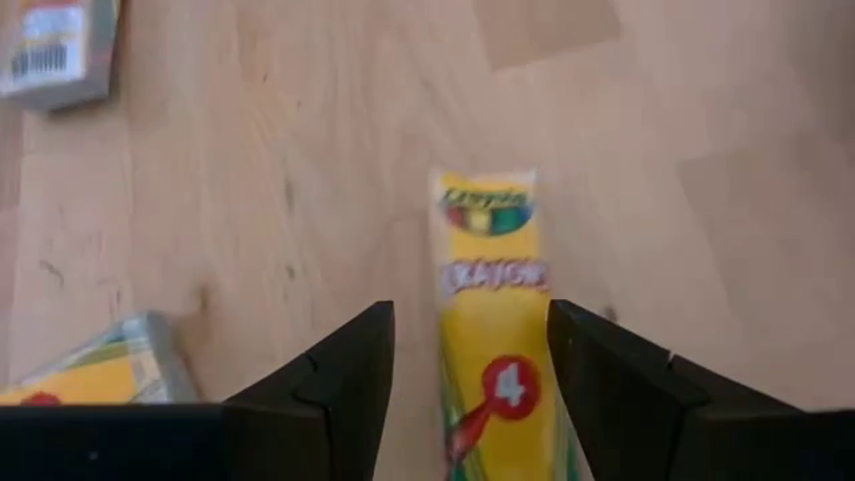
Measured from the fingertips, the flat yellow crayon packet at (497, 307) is 0.008 metres away.
